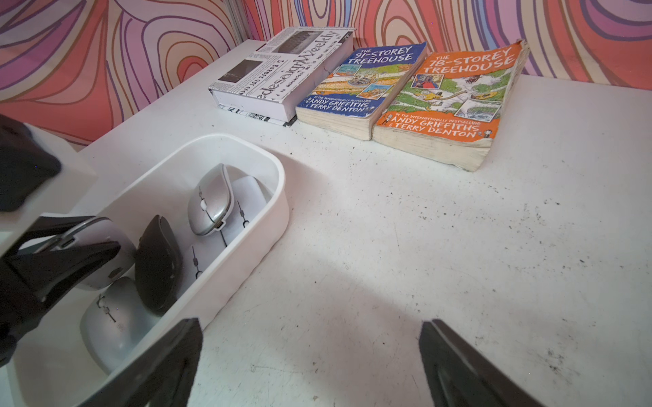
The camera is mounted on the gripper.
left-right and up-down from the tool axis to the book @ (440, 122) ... right: 149 millimeters / up: 46 millimeters
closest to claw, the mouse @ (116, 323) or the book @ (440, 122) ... the mouse
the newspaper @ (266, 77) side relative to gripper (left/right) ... left
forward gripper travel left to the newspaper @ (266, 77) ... 393 millimeters
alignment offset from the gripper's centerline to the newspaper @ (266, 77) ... left: 91 millimeters / up: 93 millimeters
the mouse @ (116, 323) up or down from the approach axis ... down
